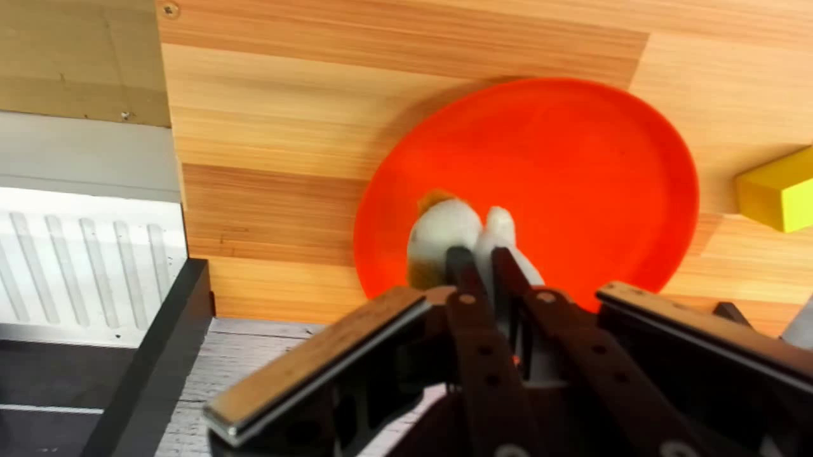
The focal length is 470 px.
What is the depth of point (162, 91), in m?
0.33
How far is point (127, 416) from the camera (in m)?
0.21
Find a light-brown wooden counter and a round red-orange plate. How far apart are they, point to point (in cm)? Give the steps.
Light-brown wooden counter: at (279, 115), depth ≈ 23.7 cm
Round red-orange plate: at (590, 183), depth ≈ 26.0 cm
Difference in the image plane ≈ 17.0 cm
Depth difference = 26.0 − 23.7 = 2.3 cm
Total distance = √(difference in the image plane² + depth difference²) = √(17.0² + 2.3²) = 17.2 cm
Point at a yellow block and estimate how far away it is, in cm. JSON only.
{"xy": [775, 190], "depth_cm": 24.3}
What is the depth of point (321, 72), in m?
0.23
